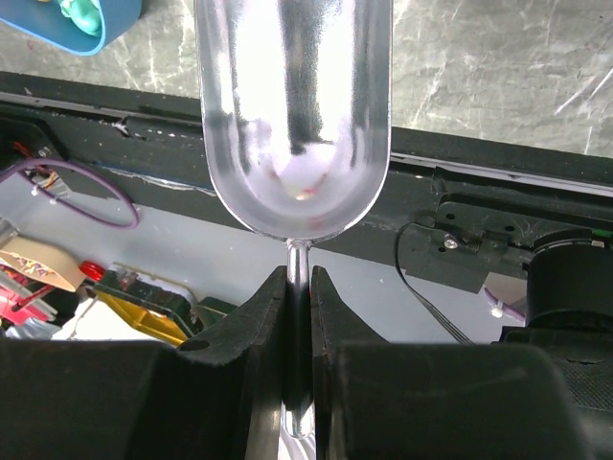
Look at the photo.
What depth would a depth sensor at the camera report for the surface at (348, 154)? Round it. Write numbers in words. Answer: twelve centimetres
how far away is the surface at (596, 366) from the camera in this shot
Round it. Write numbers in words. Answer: seventeen centimetres
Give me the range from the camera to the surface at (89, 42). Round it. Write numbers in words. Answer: twenty-four centimetres
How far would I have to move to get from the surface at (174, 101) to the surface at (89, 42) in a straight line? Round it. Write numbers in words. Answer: eight centimetres
